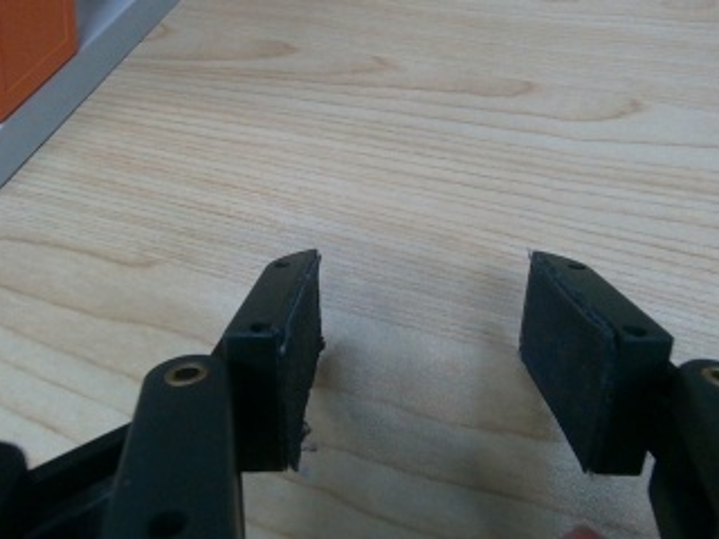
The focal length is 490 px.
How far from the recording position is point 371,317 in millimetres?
117

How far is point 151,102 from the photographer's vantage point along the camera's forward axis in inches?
6.41

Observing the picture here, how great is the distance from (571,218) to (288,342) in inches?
3.62

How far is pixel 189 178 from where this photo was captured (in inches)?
5.67

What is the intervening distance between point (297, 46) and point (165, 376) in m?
0.14

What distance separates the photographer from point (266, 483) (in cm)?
9.9

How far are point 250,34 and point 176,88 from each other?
3.6cm

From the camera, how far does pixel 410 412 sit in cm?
10.5

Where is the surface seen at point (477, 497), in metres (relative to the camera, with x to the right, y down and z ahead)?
(0.023, 0.045, 0.095)

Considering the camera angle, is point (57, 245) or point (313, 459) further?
point (57, 245)

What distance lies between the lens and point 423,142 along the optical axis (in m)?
0.15

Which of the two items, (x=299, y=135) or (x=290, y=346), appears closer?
(x=290, y=346)

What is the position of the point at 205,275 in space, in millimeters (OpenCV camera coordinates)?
(-39, 1, 126)

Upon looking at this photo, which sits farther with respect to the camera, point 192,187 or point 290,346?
point 192,187

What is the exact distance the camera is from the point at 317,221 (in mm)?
133

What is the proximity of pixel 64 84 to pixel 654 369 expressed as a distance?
0.578 ft

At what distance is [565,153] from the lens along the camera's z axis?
0.14 meters
